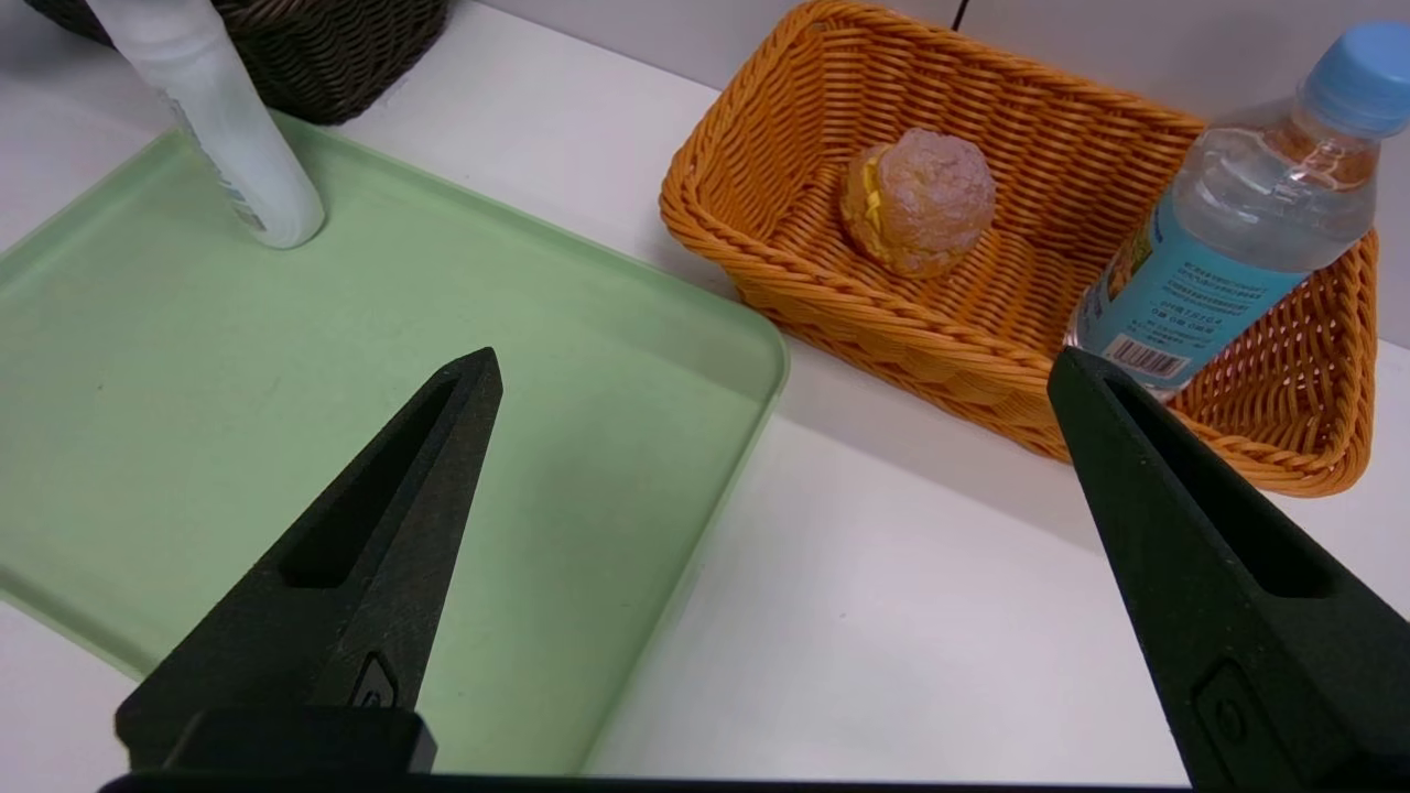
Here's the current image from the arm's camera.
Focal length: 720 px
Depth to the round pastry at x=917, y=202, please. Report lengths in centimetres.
34.6 cm
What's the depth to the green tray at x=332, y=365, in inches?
13.6 in
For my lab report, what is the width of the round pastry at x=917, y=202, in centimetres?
7.5 cm
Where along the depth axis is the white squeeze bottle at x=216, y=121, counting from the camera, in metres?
0.310 m
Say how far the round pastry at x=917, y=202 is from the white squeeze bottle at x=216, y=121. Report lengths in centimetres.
31.9 cm
